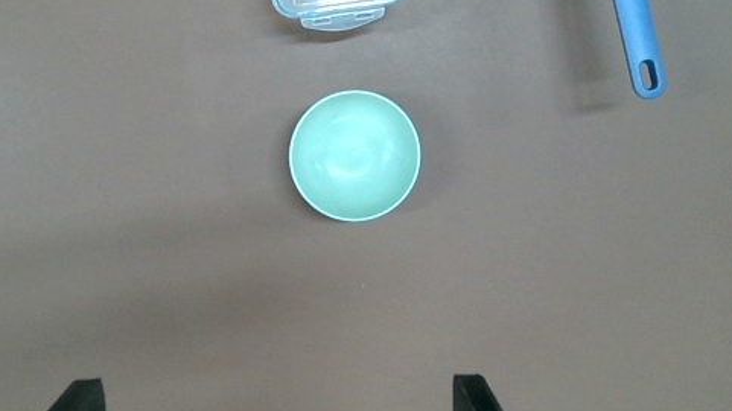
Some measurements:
camera range to the blue bowl at (353, 151) (millimetres) = 650
the blue bowl at (353, 151) width (millimetres) = 140
